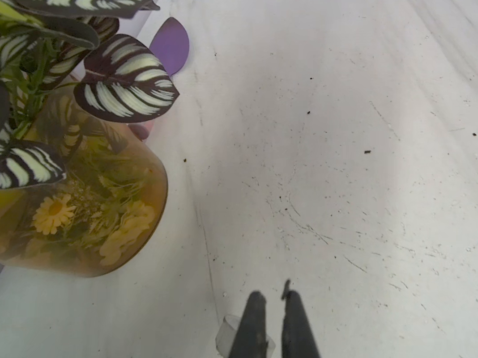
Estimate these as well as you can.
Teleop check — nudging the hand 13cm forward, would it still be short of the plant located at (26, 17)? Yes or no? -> No.
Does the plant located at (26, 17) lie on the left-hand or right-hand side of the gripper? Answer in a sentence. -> For alignment with the plant located at (26, 17), the direction of travel is left.
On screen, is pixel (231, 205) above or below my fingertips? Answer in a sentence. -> In the image, pixel (231, 205) is above the fingertips.
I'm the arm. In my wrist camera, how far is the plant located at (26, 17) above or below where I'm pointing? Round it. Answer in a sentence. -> Measured in the wrist cam image, the plant located at (26, 17)'s vertical distance from the end effector's aim line is 7cm up.
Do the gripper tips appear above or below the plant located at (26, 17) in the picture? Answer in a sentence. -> In the picture, the gripper tips are below the plant located at (26, 17).
